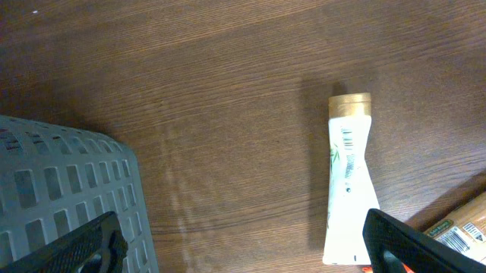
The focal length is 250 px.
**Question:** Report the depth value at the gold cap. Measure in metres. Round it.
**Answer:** 0.29 meters.

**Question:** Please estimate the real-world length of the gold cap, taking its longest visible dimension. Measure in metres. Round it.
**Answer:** 0.05 meters.

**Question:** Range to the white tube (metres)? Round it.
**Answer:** 0.30 meters.

